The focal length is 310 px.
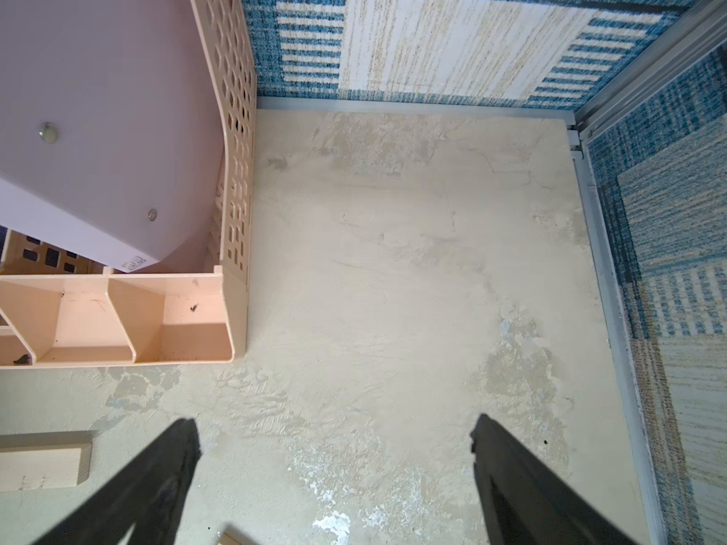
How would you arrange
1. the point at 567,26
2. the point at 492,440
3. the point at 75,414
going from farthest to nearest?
1. the point at 567,26
2. the point at 75,414
3. the point at 492,440

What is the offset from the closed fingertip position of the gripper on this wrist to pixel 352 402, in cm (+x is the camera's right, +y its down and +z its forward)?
(-0.4, 7.2, 21.4)

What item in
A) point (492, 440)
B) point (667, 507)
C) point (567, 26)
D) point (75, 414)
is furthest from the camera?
point (667, 507)

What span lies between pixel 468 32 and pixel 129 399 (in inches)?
19.47

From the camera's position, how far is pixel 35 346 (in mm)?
228

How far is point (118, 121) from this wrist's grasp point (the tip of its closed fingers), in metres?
0.20

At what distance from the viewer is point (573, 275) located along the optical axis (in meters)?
0.38

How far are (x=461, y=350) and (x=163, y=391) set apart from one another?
0.31 metres

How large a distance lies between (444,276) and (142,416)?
334 mm

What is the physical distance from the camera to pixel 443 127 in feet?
1.30

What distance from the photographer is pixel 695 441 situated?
358 mm

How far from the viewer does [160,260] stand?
225mm

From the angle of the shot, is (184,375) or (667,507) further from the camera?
(667,507)

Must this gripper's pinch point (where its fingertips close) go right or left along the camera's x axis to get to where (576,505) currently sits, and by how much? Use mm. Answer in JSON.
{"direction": "right", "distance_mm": 52}

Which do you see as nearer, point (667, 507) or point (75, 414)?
point (75, 414)

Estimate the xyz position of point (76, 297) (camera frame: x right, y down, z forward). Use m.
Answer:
(-0.262, 0.021, 0.255)

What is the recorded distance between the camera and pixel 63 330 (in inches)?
9.76

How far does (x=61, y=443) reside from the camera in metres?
0.26

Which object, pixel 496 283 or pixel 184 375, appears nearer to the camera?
pixel 184 375

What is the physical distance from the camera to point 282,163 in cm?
35.1

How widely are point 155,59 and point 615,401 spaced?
50.8 centimetres

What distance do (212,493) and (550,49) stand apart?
55.9cm

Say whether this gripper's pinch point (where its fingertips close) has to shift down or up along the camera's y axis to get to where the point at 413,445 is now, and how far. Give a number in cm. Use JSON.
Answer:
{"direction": "down", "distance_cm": 11.0}

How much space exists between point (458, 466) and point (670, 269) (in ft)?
1.04

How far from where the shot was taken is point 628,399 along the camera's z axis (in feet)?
1.31

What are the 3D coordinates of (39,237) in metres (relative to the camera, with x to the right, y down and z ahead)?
(-0.165, -0.017, 0.140)

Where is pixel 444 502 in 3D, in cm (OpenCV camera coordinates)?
(7.6, 20.6, 30.4)
